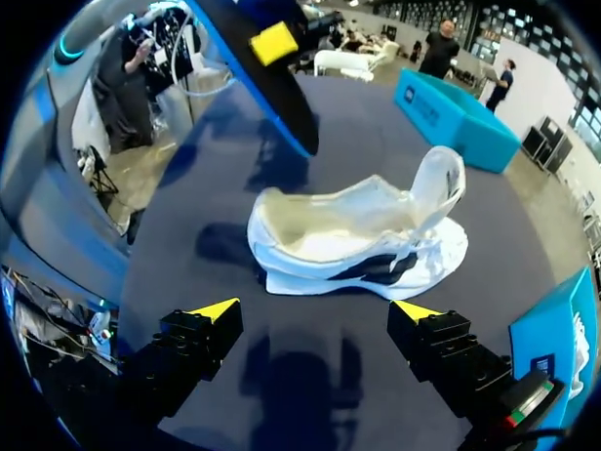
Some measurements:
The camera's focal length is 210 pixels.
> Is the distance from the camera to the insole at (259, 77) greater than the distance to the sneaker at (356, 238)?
nope
